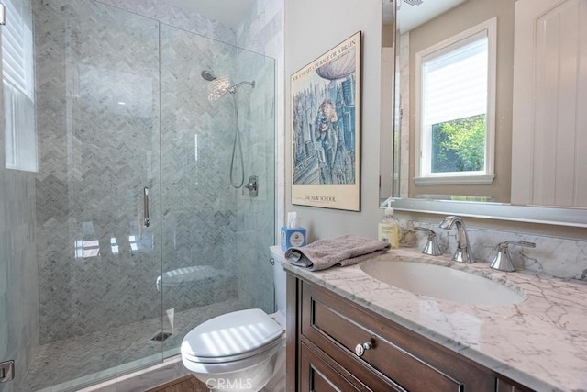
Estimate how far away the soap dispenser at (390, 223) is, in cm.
106.2
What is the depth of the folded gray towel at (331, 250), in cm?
89.5
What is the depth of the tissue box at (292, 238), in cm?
153.1
